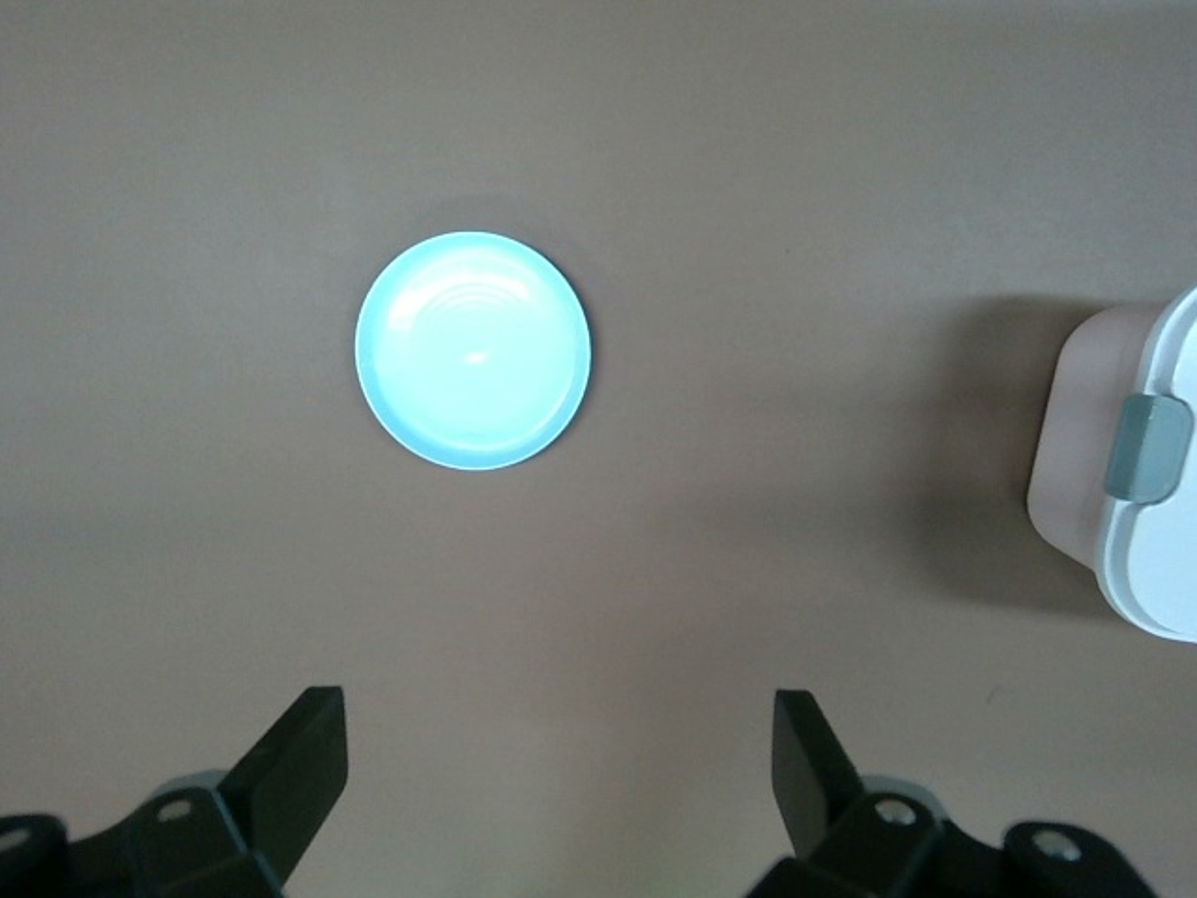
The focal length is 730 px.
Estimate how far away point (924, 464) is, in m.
0.594
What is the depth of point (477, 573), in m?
0.619
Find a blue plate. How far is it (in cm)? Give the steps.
Pixel: (472, 326)
Opposite edges: (473, 232), (473, 468)
Apparent size = 468 - 232 = 236 px
True size ≈ 18.5 cm
Distance = focal length · true size / apparent size = 730 · 18.5 / 236 = 57.2 cm
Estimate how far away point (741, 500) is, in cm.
60.3
